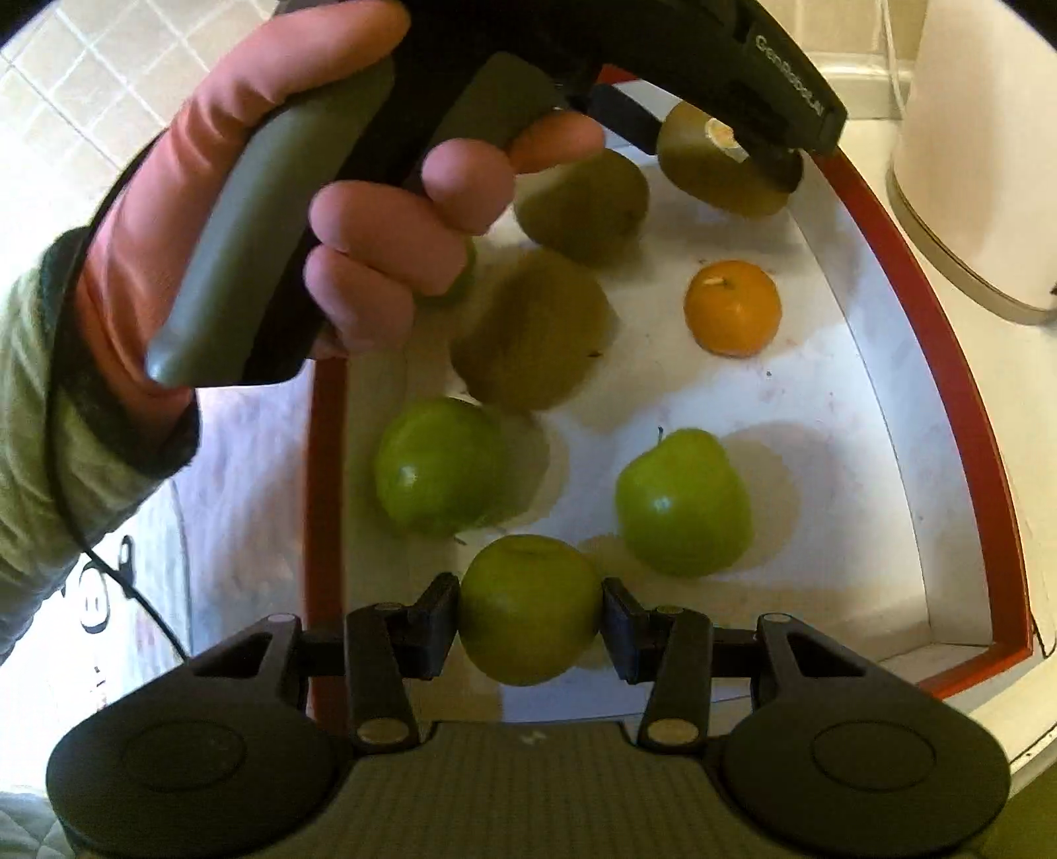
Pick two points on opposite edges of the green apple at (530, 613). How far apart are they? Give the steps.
Physical span ≈ 4.1 cm
Opposite edges: (530, 534), (530, 685)
Span in the image = 685 - 534 = 151 px
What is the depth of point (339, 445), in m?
0.180
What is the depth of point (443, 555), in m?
0.207
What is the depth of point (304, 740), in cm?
5.1
